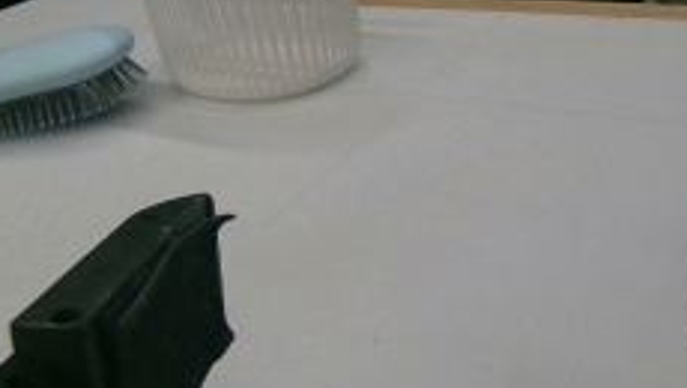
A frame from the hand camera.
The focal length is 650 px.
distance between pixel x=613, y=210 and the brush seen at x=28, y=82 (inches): 12
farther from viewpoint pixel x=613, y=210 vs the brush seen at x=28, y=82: brush seen at x=28, y=82
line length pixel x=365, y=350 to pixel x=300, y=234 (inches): 3
